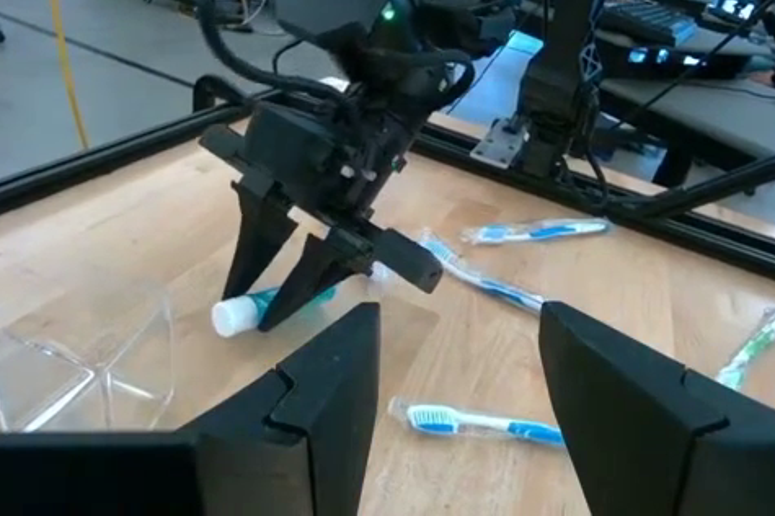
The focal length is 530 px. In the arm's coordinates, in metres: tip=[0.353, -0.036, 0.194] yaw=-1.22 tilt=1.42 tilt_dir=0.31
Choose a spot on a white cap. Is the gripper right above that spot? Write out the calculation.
White cap: at (235, 312)
Spot straight below the gripper: below the image
Gap right in the image: about -0.084 m
Gap up in the image: about 0.175 m
Image right, in the arm's axes = (cos(yaw), sin(yaw)) = (cos(-1.22), sin(-1.22)) = (0.344, -0.939)
Image up, in the arm's axes = (-sin(yaw), cos(yaw)) = (0.939, 0.344)
Move = gap right * image right + gap up * image up = -0.084 * (0.344, -0.939) + 0.175 * (0.939, 0.344) = (0.135, 0.139) m
Target = tip + move = (0.353, -0.036) + (0.135, 0.139) = (0.488, 0.103) m
Length of the move = sqrt(0.135^2 + 0.139^2) = 0.194 m
Lined up (within 0.02 m)? 0.194 >= 0.02, so no
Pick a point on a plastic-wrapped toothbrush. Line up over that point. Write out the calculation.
Plastic-wrapped toothbrush: at (508, 293)
Spot straight below the gripper: below the image
Gap right in the image: about 0.118 m
Gap up in the image: about 0.284 m
Image right, in the arm's axes = (cos(yaw), sin(yaw)) = (cos(-1.22), sin(-1.22)) = (0.344, -0.939)
Image up, in the arm's axes = (-sin(yaw), cos(yaw)) = (0.939, 0.344)
Move = gap right * image right + gap up * image up = 0.118 * (0.344, -0.939) + 0.284 * (0.939, 0.344) = (0.307, -0.013) m
Target = tip + move = (0.353, -0.036) + (0.307, -0.013) = (0.660, -0.049) m
Length of the move = sqrt(0.307^2 + (-0.013)^2) = 0.307 m
Already lined up (within 0.02 m)? 0.307 >= 0.02, so no
